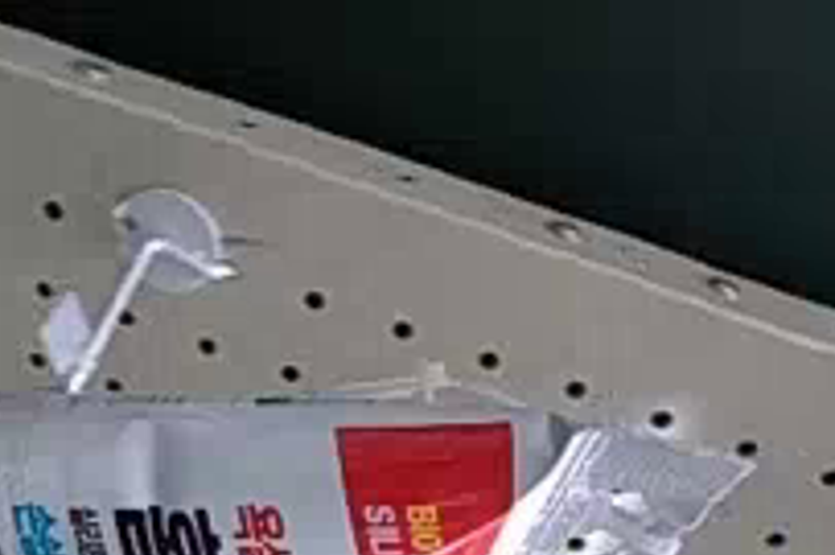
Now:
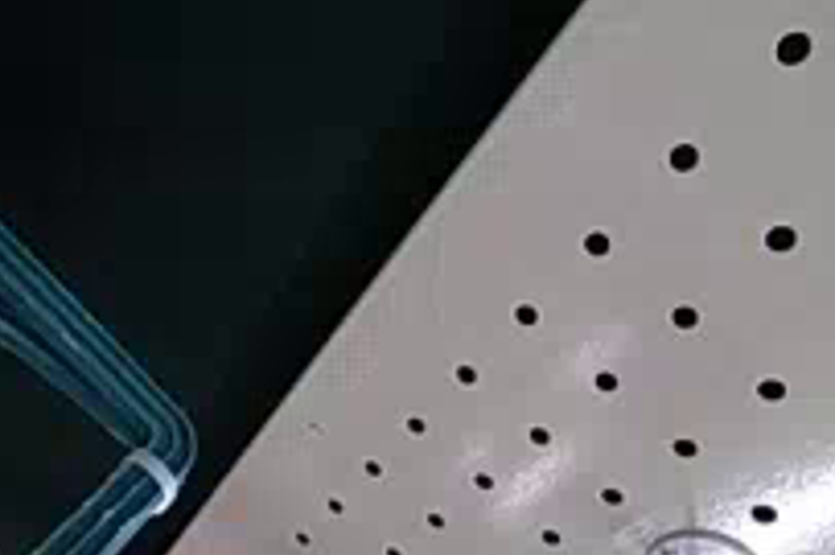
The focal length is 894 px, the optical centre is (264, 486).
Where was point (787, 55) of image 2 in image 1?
out of view
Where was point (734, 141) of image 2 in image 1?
out of view
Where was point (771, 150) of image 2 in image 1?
out of view
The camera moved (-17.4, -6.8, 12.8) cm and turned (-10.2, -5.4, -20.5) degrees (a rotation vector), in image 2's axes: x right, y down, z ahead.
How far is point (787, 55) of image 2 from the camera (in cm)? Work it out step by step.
Same point in image 1: out of view, so can't triangulate
Depth by eye ~ 18.1 cm
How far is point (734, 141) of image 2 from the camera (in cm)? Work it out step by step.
Same point in image 1: out of view, so can't triangulate
Depth by eye ~ 19.6 cm
